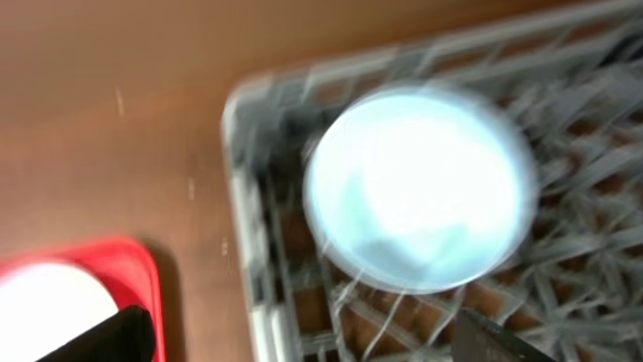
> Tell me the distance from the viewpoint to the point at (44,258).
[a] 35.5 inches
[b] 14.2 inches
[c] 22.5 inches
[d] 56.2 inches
[b]
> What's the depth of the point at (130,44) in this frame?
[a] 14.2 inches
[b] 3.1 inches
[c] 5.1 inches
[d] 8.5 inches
[a]
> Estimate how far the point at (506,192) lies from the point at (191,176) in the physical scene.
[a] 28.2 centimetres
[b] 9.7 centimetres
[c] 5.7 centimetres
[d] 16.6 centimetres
[a]
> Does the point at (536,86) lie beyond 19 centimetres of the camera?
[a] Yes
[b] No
[a]
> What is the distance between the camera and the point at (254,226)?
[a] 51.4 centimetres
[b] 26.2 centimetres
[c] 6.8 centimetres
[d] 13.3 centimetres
[b]
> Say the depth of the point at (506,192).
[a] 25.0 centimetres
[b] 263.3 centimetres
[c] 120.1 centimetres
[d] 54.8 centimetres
[a]
